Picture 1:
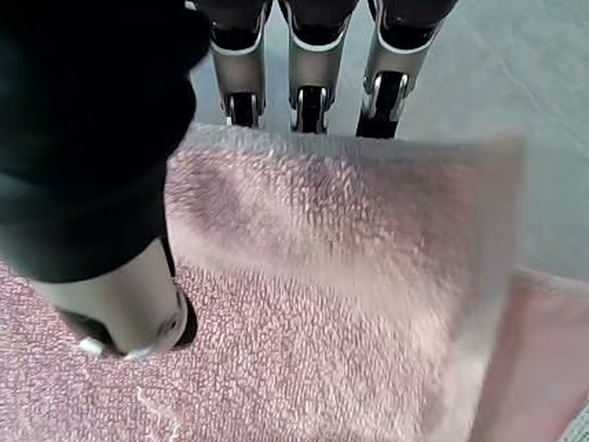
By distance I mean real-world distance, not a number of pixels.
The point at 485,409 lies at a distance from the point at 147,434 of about 14.6 cm.
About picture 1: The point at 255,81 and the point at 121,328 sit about 10.1 cm from each other.
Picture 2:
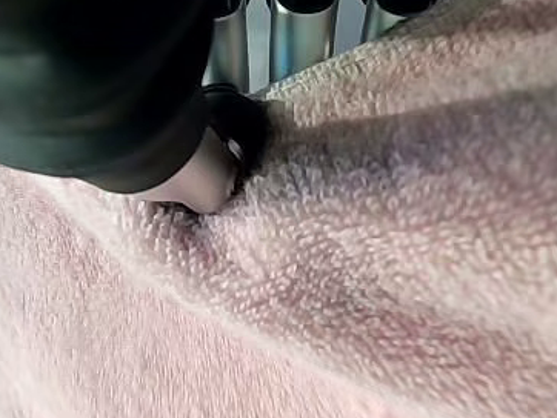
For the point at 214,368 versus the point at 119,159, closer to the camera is the point at 119,159.
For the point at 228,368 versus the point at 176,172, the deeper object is the point at 228,368.
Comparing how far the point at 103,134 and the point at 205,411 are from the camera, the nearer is the point at 103,134.
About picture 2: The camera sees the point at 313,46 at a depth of 10.5 cm.
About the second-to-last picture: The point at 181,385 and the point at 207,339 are 1.9 cm apart.
